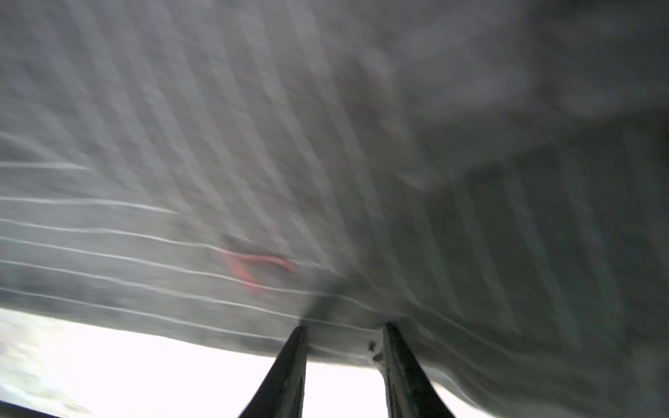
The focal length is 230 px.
(1) Checking: how far is the hem at 209,330 from point 460,82, in cm? Roughly is fine.
Solution: 14
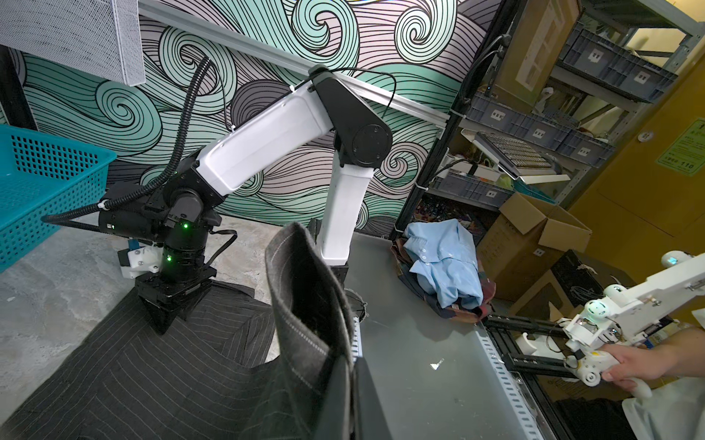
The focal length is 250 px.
(2) Checking: how far is point 536,86 from point 157,249, in cm? Roughly is fine.
Solution: 88
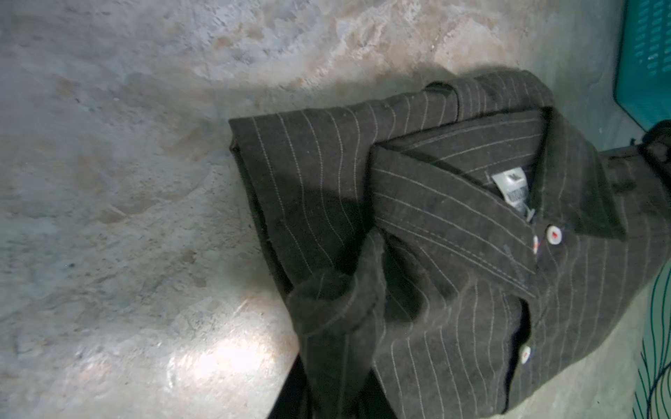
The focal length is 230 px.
(3) Checking: how far is the shirt at 454,254 from point 224,100, in cm? Roughly is fine.
Solution: 14
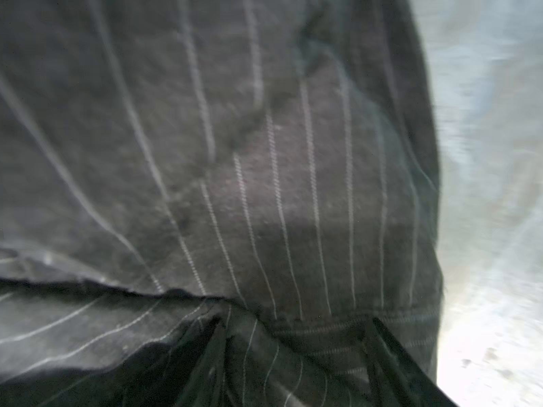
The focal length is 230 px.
(4) Checking: how far is point 460,134 from point 463,159, in cm? Roughly is fine.
Solution: 1
